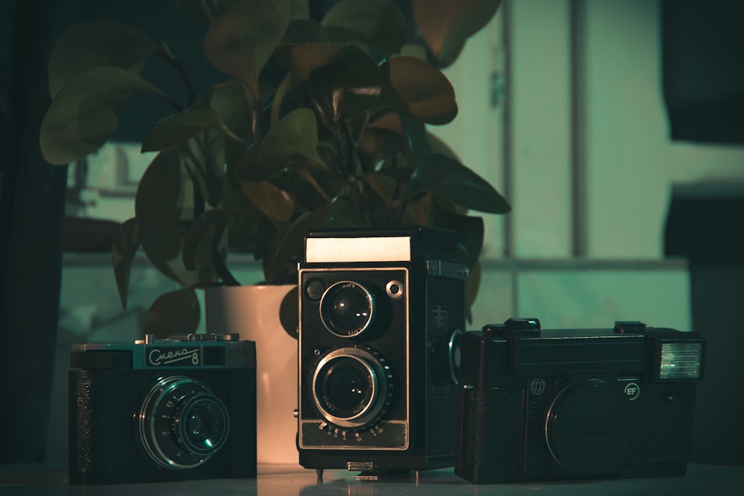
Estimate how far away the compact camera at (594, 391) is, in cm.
86.6
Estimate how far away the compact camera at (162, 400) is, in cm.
87.3
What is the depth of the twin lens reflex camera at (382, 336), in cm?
86.8
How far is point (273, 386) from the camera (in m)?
0.953
